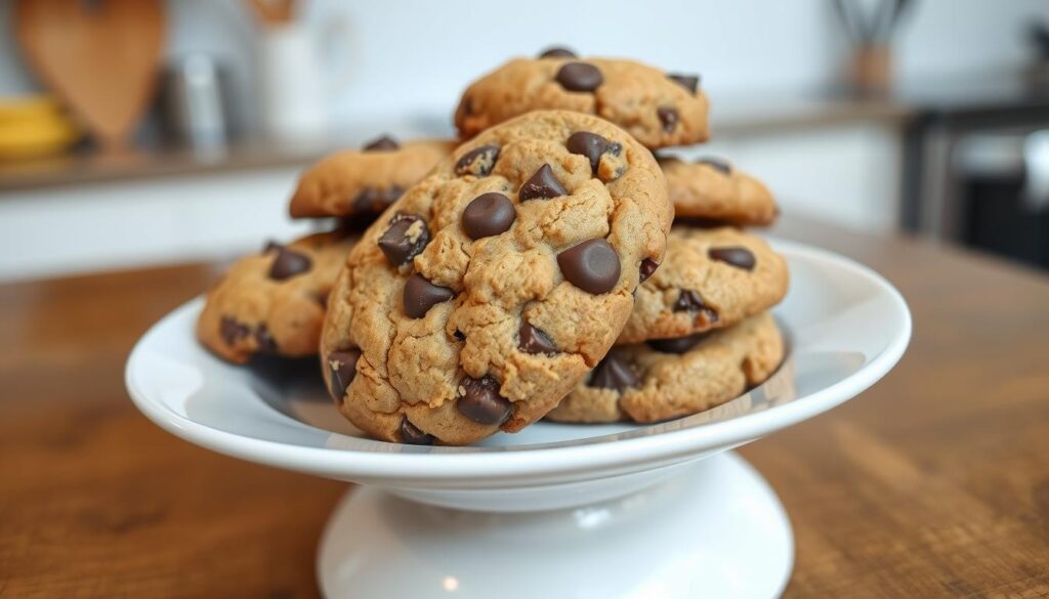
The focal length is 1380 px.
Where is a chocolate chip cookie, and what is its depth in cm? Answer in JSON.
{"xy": [494, 282], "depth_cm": 32.7}
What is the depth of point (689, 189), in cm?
38.6
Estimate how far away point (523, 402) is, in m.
0.323
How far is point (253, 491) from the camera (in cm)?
42.9
